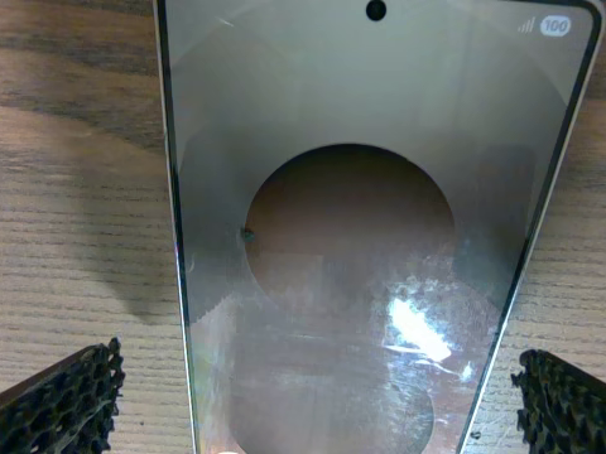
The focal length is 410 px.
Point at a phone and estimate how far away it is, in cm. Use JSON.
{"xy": [369, 117], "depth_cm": 8.4}
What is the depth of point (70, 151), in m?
0.091
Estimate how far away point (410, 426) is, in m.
0.121
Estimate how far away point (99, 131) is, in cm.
8.9
